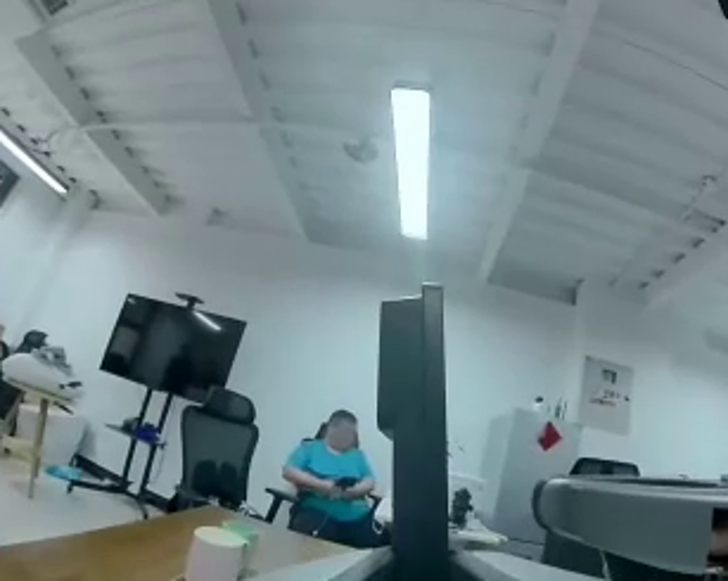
(1) What's the depth to the spot at pixel [650, 356]? Use metres. Digits only.
Solution: 2.76
(2) What's the depth to the spot at pixel [567, 171]? Use metres. Digits only.
Solution: 2.12
(3) What's the depth to the spot at pixel [643, 390]? Use metres. Digits only.
Solution: 2.65
(4) What's the depth to the spot at pixel [333, 271]? Use metres. Digits only.
Solution: 3.64
(5) What's the depth to the spot at pixel [451, 269]? Use metres. Digits only.
Solution: 3.52
